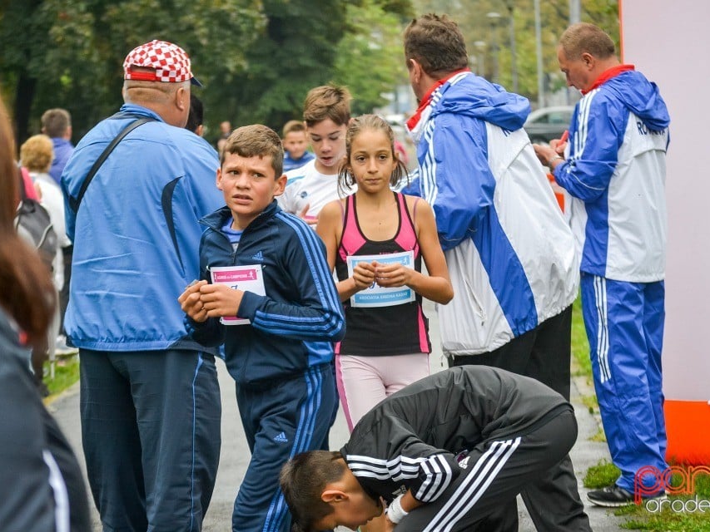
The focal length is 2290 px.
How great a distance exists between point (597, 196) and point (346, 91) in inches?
65.3

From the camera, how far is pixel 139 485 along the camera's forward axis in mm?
9155

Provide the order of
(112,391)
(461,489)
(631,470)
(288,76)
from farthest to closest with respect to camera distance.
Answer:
(288,76) > (631,470) > (112,391) > (461,489)

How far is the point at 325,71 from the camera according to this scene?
256ft

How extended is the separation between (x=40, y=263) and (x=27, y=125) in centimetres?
4808

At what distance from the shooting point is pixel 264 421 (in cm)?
828

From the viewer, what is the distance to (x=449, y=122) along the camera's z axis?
9.82 meters

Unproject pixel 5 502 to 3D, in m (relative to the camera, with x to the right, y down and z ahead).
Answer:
(-0.45, 0.31, 2.96)

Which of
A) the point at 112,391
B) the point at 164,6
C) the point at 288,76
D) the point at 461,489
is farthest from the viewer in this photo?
the point at 288,76

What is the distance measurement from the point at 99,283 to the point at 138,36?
139 ft

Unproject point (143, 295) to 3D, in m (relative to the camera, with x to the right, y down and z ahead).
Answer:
(-0.80, 0.11, 8.70)

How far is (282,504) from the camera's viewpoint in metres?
8.00

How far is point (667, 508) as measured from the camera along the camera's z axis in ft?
37.2

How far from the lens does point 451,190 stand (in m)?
9.59

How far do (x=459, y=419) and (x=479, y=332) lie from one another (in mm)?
1775

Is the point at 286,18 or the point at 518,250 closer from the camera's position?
the point at 518,250

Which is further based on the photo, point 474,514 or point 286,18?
point 286,18

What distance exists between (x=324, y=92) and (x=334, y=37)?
222 ft

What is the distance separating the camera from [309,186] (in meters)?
12.5

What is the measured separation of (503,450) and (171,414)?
1484 mm

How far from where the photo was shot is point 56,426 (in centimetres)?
365

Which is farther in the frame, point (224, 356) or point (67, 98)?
point (67, 98)

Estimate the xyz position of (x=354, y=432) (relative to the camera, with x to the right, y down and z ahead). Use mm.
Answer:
(-3, 570, 7813)
